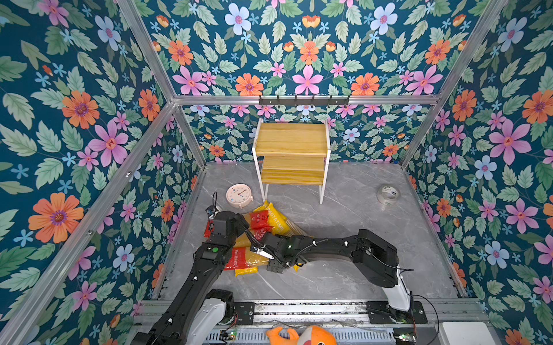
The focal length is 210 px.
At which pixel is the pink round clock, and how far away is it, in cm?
(239, 195), 105.7 cm
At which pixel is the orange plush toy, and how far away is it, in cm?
(311, 335), 64.4 cm
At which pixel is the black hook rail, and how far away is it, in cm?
(278, 101), 94.1 cm
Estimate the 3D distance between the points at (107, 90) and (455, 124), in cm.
127.1
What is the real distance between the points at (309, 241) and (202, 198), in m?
0.71
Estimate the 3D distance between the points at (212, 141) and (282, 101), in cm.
46.3
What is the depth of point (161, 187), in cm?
92.1
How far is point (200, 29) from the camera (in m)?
0.75
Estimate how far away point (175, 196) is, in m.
1.03
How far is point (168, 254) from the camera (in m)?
0.96
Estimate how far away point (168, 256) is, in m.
0.95
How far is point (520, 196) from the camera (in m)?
0.64
